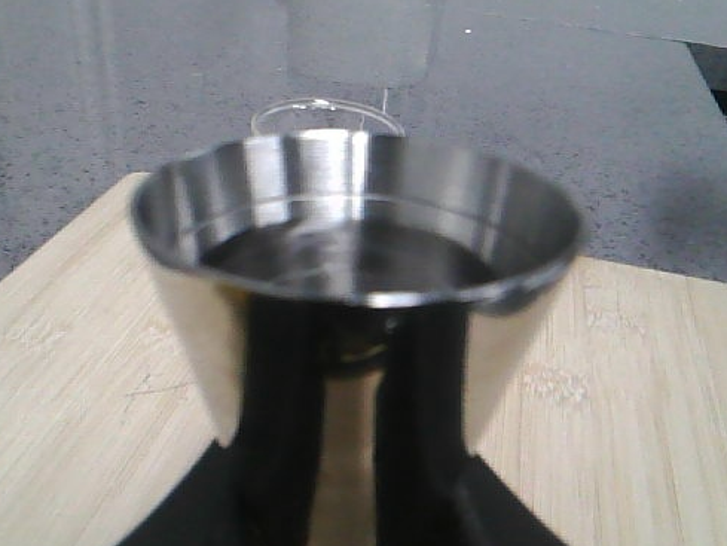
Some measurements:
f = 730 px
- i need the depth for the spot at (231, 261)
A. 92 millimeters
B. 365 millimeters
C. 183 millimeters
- A
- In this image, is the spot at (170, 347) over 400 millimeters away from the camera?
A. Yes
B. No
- B
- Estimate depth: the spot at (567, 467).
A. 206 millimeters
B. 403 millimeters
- A
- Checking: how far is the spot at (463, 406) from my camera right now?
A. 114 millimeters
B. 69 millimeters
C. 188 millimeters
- B
